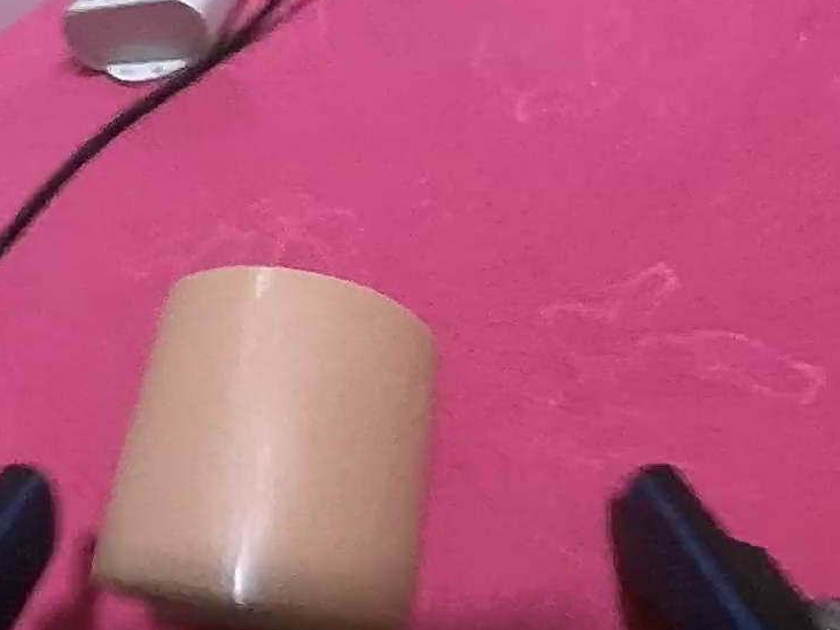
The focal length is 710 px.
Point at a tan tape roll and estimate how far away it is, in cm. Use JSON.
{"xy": [271, 455], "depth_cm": 8.8}
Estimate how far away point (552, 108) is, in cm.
17.7
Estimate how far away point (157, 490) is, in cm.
8.9
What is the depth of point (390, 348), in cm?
10.3
